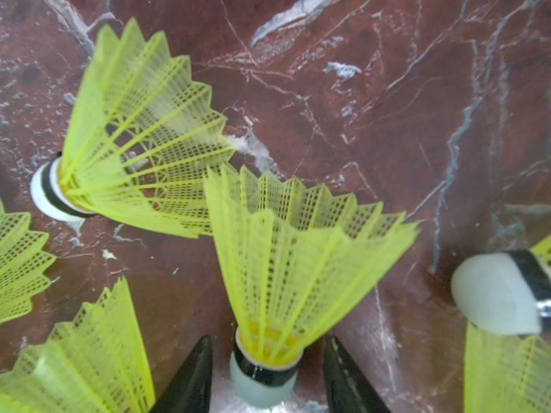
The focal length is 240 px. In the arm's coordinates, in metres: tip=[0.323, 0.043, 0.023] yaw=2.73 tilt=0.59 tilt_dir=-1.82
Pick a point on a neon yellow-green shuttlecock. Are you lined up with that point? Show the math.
Neon yellow-green shuttlecock: pixel (106, 375)
Where the gripper would land: (268, 348)
Offset right in the picture ≈ -0.050 m
Offset up in the picture ≈ -0.001 m
Picture right, in the arm's axes = (cos(yaw), sin(yaw)) = (cos(2.73), sin(2.73)) = (-0.916, 0.400)
Picture up, in the arm's axes = (-sin(yaw), cos(yaw)) = (-0.400, -0.916)
Move = offset right · picture right + offset up · picture up = -0.050 · (-0.916, 0.400) + (-0.001) · (-0.400, -0.916) = (0.046, -0.019) m
New position = tip + move = (0.323, 0.043) + (0.046, -0.019) = (0.369, 0.024) m
Length of the move = √(0.046² + (-0.019)²) = 0.050 m
Lined up (within 0.02 m)? 0.050 ≥ 0.02, so no
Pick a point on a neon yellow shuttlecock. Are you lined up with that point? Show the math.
Neon yellow shuttlecock: pixel (523, 292)
Where the gripper would land: (268, 348)
Offset right in the picture ≈ 0.082 m
Offset up in the picture ≈ 0.026 m
Picture right, in the arm's axes = (cos(yaw), sin(yaw)) = (cos(2.73), sin(2.73)) = (-0.916, 0.400)
Picture up, in the arm's axes = (-sin(yaw), cos(yaw)) = (-0.400, -0.916)
Move = offset right · picture right + offset up · picture up = 0.082 · (-0.916, 0.400) + 0.026 · (-0.400, -0.916) = (-0.086, 0.009) m
New position = tip + move = (0.323, 0.043) + (-0.086, 0.009) = (0.237, 0.052) m
Length of the move = √((-0.086)² + 0.009²) = 0.086 m
Lined up (within 0.02 m)? 0.086 ≥ 0.02, so no
